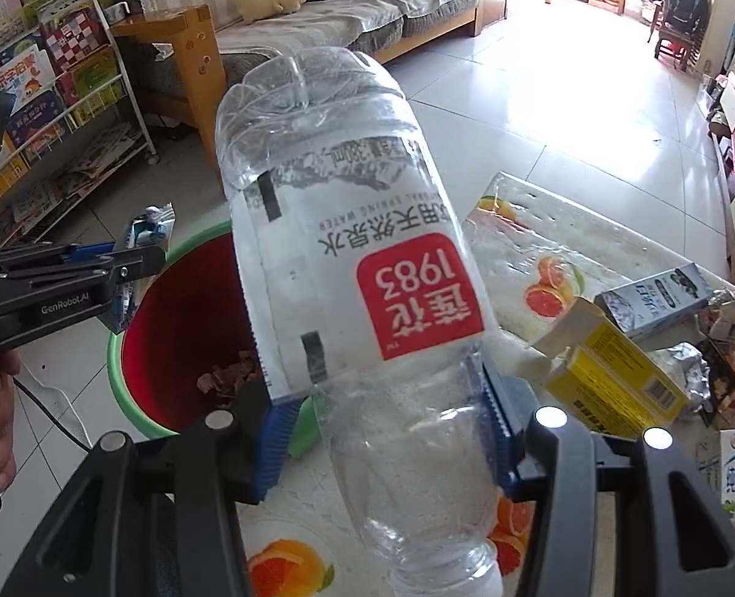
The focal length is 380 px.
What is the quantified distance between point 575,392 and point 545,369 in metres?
0.051

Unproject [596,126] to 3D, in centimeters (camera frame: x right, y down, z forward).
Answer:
(97.5, -70.5, 126.5)

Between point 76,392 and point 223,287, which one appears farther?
point 76,392

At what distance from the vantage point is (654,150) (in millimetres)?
1172

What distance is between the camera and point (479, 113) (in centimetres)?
131.2

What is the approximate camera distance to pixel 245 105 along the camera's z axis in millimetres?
91

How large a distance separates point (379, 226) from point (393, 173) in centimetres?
1.3

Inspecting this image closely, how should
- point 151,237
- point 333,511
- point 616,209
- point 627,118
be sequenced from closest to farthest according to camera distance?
point 151,237
point 333,511
point 616,209
point 627,118

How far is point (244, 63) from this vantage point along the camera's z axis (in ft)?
2.828

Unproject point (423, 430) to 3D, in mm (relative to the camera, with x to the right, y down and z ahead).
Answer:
(13, 32, 87)

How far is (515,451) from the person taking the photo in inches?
2.89

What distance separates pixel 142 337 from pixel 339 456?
33.3 cm

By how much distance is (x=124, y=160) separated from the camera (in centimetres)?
114.0

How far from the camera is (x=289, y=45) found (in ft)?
3.056

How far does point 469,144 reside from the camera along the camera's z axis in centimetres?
119.5

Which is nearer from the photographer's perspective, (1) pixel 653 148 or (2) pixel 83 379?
(2) pixel 83 379

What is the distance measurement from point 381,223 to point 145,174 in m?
1.518

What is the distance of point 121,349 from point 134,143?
124.6 centimetres

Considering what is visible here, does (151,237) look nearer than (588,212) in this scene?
Yes

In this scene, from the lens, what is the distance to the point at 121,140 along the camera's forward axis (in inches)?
45.93

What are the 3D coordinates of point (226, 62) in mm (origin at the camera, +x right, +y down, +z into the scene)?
(-416, -656, 870)

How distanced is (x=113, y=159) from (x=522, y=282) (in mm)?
1419

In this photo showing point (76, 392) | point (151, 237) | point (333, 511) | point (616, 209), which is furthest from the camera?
point (616, 209)
